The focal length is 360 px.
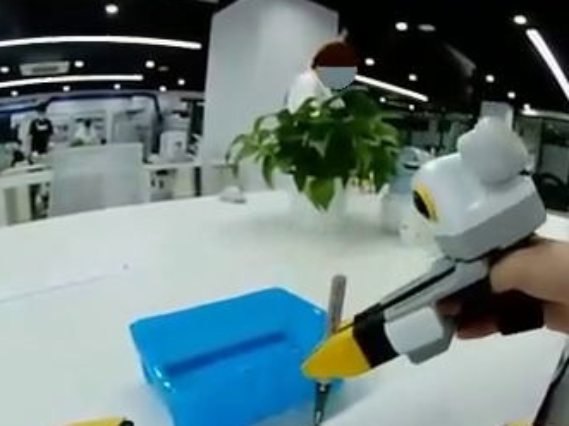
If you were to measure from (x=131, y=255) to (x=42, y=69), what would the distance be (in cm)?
521.0

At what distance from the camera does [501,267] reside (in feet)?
0.574

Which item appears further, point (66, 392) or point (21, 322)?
point (21, 322)

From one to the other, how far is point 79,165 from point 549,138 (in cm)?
567.7

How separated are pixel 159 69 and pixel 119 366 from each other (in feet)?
17.644

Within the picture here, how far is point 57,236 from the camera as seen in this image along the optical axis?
0.751m

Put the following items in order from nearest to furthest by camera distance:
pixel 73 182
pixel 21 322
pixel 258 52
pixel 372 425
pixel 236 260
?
pixel 372 425, pixel 21 322, pixel 236 260, pixel 73 182, pixel 258 52

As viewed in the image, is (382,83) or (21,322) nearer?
(21,322)

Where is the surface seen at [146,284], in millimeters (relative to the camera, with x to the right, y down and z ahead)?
(-208, 103, 512)

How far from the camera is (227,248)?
0.698 meters

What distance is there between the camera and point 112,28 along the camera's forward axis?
3.874 meters

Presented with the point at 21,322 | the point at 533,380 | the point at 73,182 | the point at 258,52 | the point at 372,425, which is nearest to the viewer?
the point at 372,425

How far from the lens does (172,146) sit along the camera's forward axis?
3339 millimetres

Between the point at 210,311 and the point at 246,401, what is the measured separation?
0.376ft

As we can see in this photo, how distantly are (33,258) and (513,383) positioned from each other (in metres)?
0.799

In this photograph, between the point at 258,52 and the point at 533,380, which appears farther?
the point at 258,52

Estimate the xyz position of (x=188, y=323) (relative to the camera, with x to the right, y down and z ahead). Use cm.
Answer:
(-9.1, 10.1, 31.8)

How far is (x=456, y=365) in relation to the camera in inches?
12.56

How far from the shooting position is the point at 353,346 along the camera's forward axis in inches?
8.03

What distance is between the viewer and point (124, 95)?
15.752 ft

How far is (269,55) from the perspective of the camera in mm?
3037

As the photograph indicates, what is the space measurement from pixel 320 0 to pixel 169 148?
7.064ft

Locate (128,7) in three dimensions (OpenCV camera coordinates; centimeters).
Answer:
(-185.3, -242.6, 346.7)
